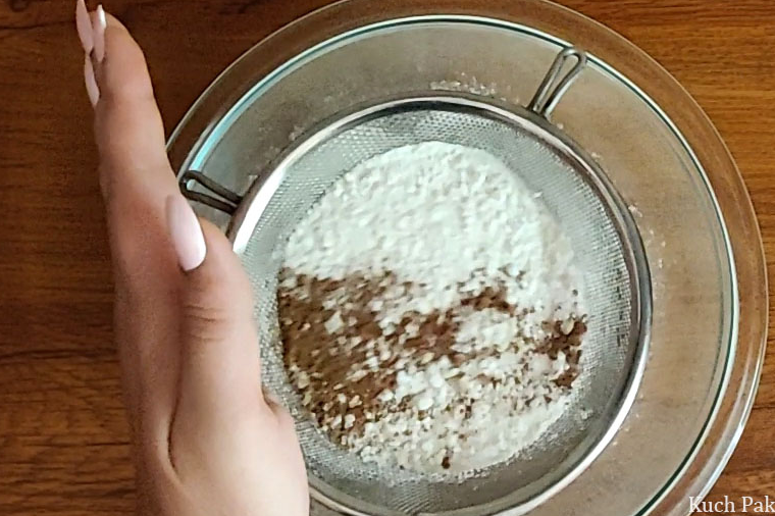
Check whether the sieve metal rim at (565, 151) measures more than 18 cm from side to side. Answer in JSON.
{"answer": false}
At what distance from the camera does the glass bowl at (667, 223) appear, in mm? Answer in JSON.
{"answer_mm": 553}
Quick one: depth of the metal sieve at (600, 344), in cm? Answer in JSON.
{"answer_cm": 54.7}
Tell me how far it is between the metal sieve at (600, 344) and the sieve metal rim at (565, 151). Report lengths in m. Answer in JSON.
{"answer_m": 0.065}
